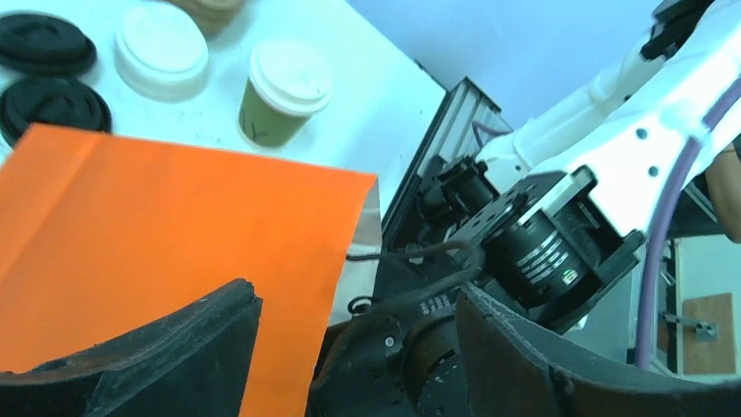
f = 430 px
For the fingers to line up with the white lid near [291, 74], the hand should shift 7.5 cm to the left.
The sideways correction needed to align the end effector with the black lid near [38, 44] is 30.3 cm to the left.
